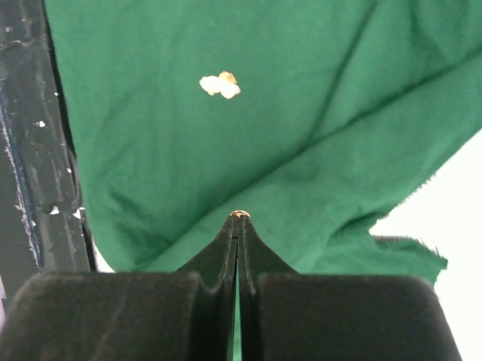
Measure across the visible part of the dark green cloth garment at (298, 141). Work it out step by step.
True size ≈ 34.0 cm
Opposite edges: (74, 141), (465, 141)
Size in the image = 465 - 74 = 391 px
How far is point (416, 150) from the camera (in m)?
0.225
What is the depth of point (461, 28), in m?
0.213
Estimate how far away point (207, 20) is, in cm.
24.3
